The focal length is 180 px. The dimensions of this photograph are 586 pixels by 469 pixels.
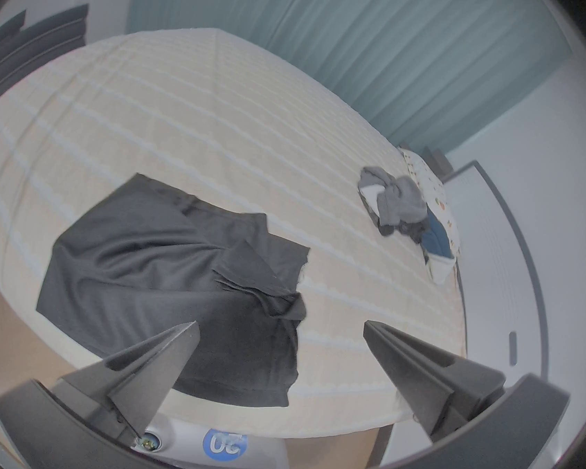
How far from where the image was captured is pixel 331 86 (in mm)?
1112

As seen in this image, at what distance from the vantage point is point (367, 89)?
1.072m

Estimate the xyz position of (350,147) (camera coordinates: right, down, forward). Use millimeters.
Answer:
(207, -308, 595)

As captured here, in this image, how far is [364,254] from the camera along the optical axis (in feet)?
1.248

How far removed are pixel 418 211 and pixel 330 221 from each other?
286 millimetres

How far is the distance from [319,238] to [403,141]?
1.615 meters

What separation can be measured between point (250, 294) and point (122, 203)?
0.187 meters

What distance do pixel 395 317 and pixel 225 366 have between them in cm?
37.4

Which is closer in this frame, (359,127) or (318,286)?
(318,286)

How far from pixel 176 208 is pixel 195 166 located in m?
0.096

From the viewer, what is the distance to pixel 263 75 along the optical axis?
53.8 centimetres

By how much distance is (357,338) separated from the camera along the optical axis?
11.02 inches

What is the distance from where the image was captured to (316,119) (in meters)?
0.558

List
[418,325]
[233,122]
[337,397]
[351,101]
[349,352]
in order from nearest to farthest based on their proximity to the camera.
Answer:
[337,397]
[349,352]
[233,122]
[418,325]
[351,101]

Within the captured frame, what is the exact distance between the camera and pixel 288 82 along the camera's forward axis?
0.628 metres

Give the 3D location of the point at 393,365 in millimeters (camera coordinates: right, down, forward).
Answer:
(45, 56, 61)

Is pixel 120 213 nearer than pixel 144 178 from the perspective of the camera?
Yes

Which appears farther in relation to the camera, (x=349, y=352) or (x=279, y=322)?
(x=349, y=352)

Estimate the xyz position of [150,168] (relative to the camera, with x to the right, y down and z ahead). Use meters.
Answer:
(-0.201, -0.096, 0.202)

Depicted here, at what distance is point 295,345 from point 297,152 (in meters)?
0.384

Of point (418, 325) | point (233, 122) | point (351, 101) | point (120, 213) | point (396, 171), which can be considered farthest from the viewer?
point (351, 101)

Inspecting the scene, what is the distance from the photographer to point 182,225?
0.182 metres

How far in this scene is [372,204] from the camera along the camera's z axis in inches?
17.45
